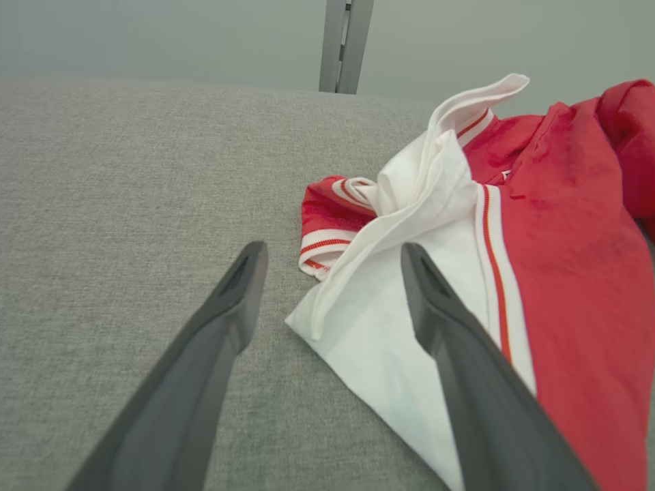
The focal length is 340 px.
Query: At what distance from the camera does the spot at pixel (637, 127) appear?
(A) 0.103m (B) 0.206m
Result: (B) 0.206m
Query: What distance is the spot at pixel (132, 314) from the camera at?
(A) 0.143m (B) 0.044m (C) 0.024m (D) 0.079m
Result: (A) 0.143m
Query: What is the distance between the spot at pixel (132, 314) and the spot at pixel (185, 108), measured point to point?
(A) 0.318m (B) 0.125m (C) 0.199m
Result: (C) 0.199m
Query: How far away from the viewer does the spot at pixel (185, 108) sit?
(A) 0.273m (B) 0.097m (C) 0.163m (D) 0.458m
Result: (A) 0.273m
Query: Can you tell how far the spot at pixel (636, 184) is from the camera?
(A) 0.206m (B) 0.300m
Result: (A) 0.206m
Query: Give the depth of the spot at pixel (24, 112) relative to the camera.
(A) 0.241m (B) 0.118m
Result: (A) 0.241m
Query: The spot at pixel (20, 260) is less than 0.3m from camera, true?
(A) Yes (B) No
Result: (A) Yes
